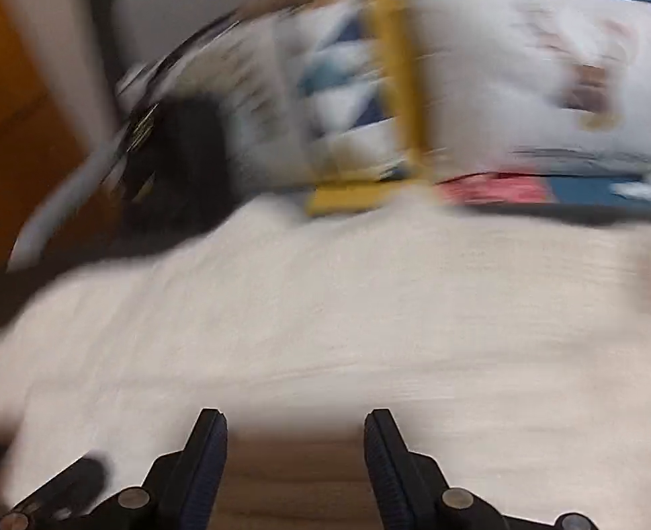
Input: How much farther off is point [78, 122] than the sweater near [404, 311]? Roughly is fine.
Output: 40 inches
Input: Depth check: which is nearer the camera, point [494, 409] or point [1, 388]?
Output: Point [494, 409]
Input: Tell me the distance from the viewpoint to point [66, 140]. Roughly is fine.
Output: 46 inches
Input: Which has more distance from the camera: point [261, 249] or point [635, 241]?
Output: Point [261, 249]
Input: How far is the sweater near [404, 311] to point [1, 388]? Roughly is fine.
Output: 10 inches
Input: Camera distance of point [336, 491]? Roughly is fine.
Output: 5 inches
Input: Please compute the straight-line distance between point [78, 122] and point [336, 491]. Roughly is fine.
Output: 58 inches
